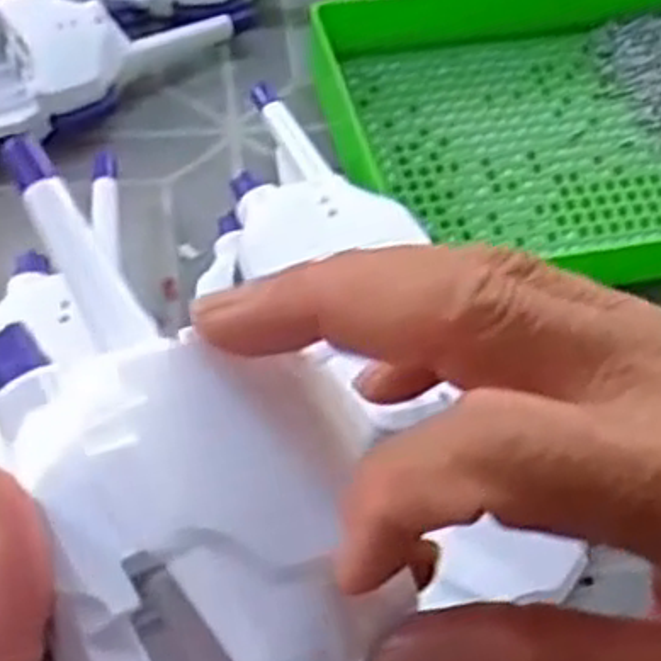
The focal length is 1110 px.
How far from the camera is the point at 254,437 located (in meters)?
0.204

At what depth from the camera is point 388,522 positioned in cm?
18.3

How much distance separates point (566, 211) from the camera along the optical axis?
0.455 m

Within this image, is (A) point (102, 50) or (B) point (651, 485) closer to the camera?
(B) point (651, 485)

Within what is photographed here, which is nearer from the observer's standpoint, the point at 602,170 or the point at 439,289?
the point at 439,289

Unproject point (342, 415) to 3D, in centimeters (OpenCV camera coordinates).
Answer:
(0.2, 1.7, 22.4)

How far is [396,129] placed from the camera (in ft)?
1.522

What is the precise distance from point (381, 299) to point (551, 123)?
30.5 centimetres

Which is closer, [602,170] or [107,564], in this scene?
[107,564]

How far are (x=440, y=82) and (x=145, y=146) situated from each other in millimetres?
130

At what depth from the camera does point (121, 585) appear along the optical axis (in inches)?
7.33

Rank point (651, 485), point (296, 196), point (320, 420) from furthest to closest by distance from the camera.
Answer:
point (296, 196), point (320, 420), point (651, 485)

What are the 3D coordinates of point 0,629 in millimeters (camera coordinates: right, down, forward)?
(-54, 49, 178)

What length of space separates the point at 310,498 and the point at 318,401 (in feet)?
0.084

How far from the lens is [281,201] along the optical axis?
0.375 meters

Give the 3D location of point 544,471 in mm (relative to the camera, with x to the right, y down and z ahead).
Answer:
(33, 22, 173)

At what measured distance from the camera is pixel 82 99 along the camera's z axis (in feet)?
1.421

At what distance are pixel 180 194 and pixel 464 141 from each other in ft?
0.394

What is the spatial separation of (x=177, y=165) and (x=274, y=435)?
0.870 ft

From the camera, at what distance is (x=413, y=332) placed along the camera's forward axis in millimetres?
194

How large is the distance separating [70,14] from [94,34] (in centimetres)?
1.5

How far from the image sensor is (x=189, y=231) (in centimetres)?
43.6

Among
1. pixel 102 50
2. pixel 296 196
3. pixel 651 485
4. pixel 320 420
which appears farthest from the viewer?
pixel 102 50
